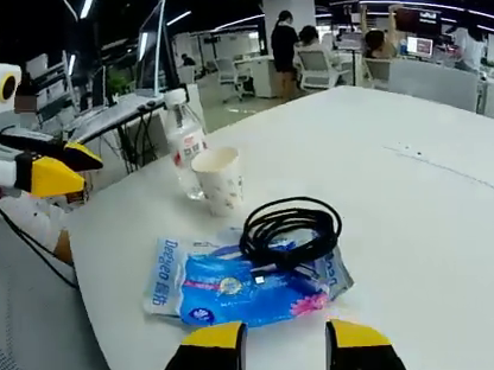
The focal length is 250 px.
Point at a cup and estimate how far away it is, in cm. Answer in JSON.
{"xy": [223, 179], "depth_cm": 30.7}
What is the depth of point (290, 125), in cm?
62.6
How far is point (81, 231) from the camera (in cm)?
36.1
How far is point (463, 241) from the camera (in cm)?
25.4
